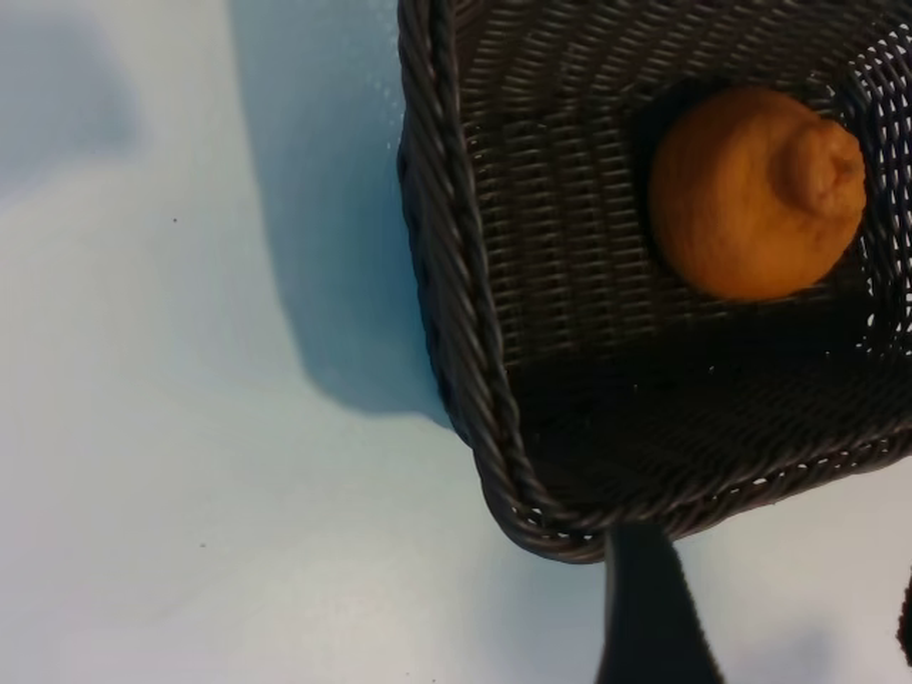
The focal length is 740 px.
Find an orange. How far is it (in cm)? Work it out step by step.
Position in the image: (754, 193)
Edges: (757, 87), (757, 301)
Span in the image = 301 - 87 = 214 px
Actual span ~ 5.7 cm
Distance = focal length * actual span / span in the image = 740 * 5.7 / 214 = 19.7 cm
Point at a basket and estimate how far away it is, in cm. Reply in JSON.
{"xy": [449, 315], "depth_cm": 15.3}
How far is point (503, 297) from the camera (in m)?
0.197
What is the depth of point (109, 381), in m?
0.167
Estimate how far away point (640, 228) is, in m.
0.210
